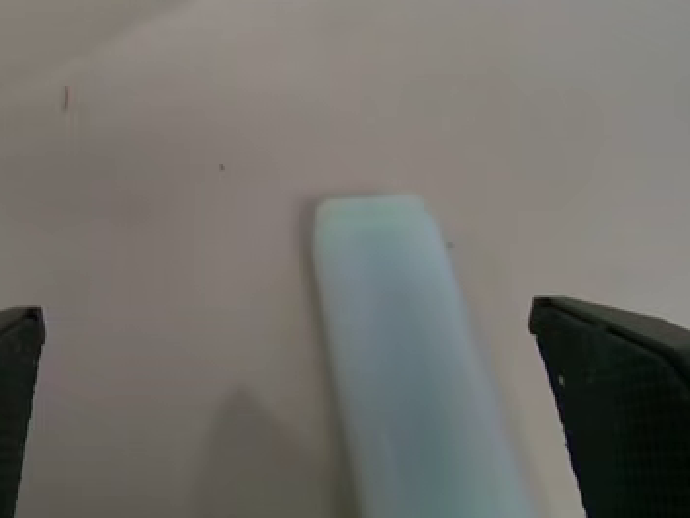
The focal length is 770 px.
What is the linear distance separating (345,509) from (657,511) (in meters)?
0.057

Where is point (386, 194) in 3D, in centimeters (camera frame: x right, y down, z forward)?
(0.8, -1.3, 16.1)

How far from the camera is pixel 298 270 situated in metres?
0.149

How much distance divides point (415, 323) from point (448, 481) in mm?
30

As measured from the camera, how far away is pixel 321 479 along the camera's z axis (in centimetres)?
12.7

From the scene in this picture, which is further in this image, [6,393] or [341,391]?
[341,391]

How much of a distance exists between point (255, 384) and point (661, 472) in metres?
0.072

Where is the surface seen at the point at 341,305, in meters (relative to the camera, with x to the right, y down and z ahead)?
(-0.001, 0.009, 0.147)

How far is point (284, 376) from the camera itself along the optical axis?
0.136 meters

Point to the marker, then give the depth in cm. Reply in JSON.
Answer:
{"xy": [423, 450], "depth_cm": 13.0}

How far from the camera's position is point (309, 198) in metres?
0.159

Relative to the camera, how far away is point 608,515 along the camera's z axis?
8.8 cm

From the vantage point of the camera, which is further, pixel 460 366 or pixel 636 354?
pixel 460 366

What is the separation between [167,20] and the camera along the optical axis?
0.617 ft

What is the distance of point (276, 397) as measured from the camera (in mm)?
133

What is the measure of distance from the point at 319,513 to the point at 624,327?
59 mm

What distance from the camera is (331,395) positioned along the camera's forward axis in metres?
0.137
